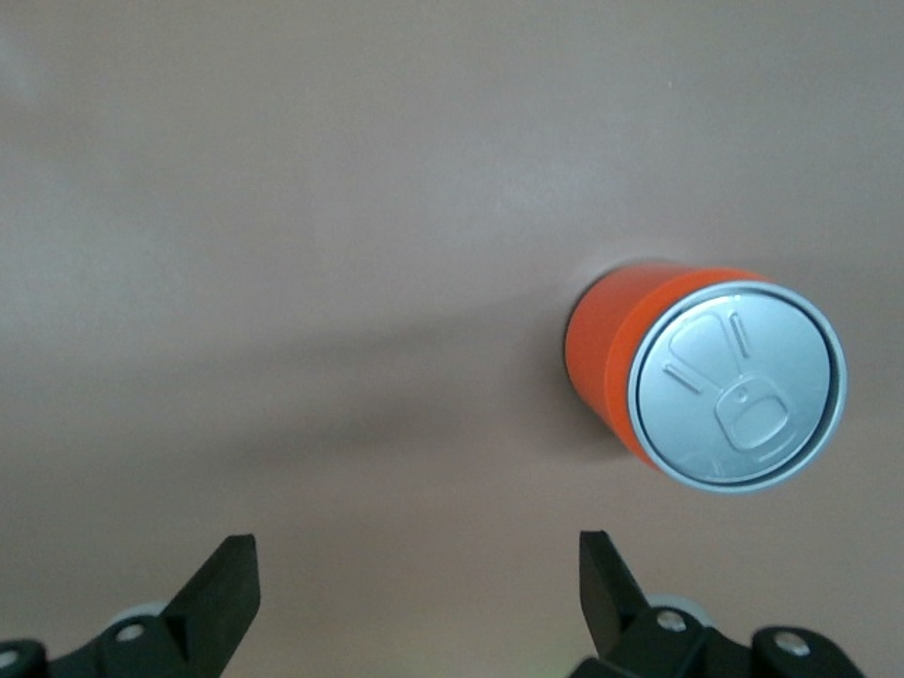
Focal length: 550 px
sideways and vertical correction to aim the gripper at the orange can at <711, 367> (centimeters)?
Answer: right: 20.4 centimetres; up: 1.1 centimetres
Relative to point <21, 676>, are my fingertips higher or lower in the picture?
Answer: higher
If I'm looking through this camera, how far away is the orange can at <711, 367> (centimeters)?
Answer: 40.7 centimetres
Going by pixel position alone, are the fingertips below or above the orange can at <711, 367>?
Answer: below
